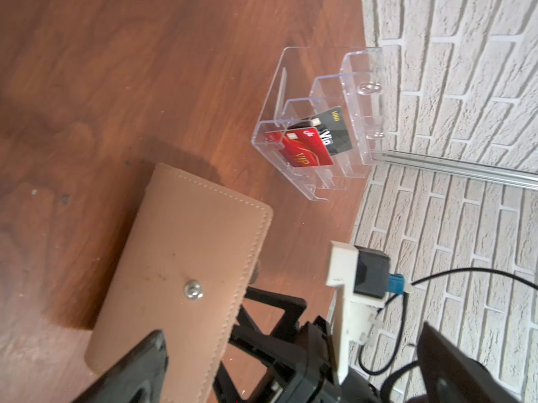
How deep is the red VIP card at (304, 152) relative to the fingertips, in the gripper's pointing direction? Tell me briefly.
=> Something like 21.6cm.
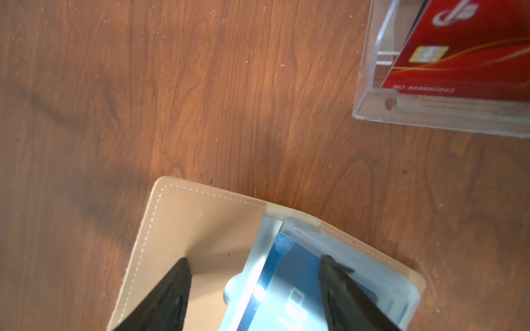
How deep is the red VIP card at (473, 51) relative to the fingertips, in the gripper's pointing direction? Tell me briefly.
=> Something like 2.3cm.
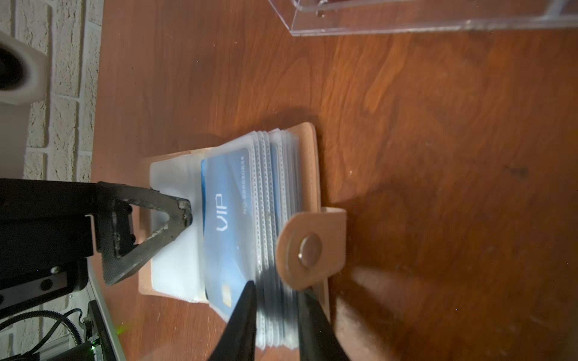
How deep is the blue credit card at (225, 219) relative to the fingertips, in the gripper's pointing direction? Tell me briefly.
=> Something like 2.4cm.
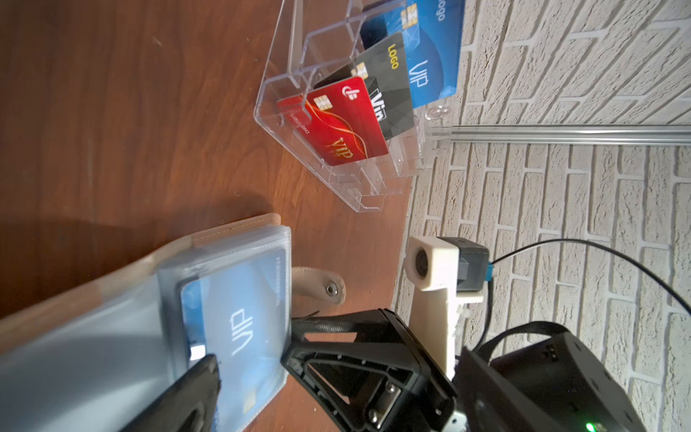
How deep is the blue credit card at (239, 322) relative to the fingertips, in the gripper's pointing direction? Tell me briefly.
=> Something like 1.9cm.
